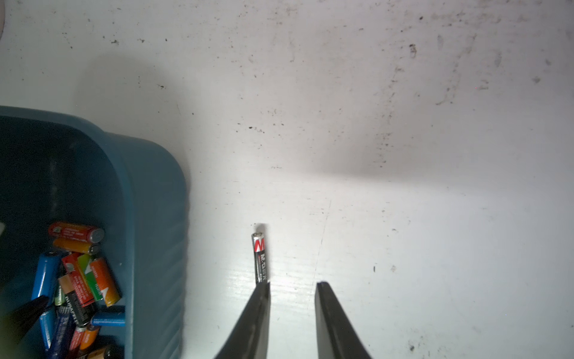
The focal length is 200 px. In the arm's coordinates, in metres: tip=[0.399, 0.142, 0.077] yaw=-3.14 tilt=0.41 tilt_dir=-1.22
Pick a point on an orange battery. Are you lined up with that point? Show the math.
Orange battery: at (104, 281)
Spot straight below the gripper: (300, 238)
Offset right in the image ≈ -0.183 m
Offset up in the image ≈ -0.048 m
Image right, in the arm's axes = (cos(yaw), sin(yaw)) = (cos(-3.14), sin(-3.14)) = (-1.000, -0.002)
Image up, in the arm's axes = (-sin(yaw), cos(yaw)) = (0.002, -1.000)
Move = offset right * image right + offset up * image up = -0.183 * (-1.000, -0.002) + (-0.048) * (0.002, -1.000) = (0.183, 0.048) m
Goal = tip + move = (0.399, 0.142) + (0.183, 0.048) = (0.582, 0.190) m
Length of the move = sqrt(0.183^2 + 0.048^2) = 0.189 m
Lined up (within 0.02 m)? 0.189 >= 0.02, so no
